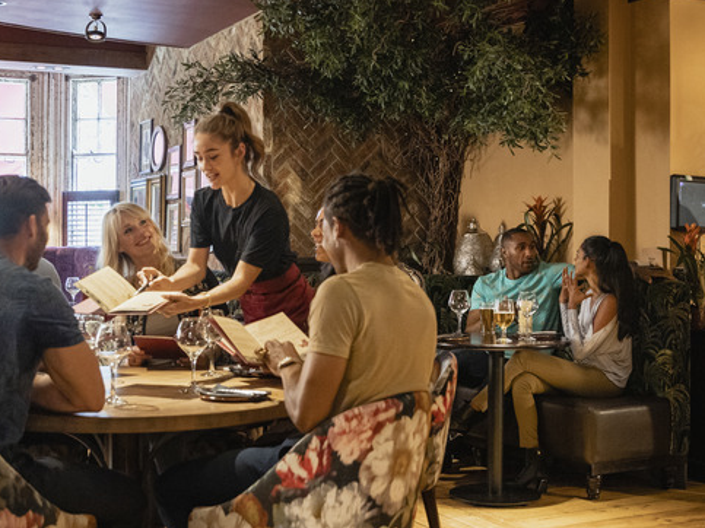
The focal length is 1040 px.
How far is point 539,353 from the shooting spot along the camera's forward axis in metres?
5.13

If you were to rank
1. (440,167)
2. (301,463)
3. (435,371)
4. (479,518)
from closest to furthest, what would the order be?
1. (301,463)
2. (435,371)
3. (479,518)
4. (440,167)

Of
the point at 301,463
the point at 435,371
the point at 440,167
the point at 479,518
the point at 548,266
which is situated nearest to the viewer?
the point at 301,463

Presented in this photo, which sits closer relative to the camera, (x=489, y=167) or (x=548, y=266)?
(x=548, y=266)

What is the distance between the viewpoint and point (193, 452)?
355 centimetres

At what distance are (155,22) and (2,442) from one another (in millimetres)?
6065

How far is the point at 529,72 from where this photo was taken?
5711 mm

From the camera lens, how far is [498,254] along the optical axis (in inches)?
257

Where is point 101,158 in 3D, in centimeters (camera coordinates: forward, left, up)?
(1155, 277, 117)

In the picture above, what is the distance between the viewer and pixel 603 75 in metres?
6.10

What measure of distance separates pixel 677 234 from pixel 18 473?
15.1ft

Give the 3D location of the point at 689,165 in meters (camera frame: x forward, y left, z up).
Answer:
(6.03, -1.98, 0.58)

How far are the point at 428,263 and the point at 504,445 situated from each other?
1940 mm

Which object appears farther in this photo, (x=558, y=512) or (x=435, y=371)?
(x=558, y=512)

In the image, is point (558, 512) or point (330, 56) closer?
point (558, 512)

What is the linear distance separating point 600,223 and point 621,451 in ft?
5.28

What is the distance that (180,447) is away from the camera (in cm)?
360

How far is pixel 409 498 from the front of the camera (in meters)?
2.44

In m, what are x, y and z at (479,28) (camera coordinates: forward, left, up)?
(5.84, -0.72, 1.33)

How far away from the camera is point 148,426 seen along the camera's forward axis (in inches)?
97.8

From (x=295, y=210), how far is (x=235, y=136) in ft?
10.8

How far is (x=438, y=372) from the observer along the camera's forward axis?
3.02 metres

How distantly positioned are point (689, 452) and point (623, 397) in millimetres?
523
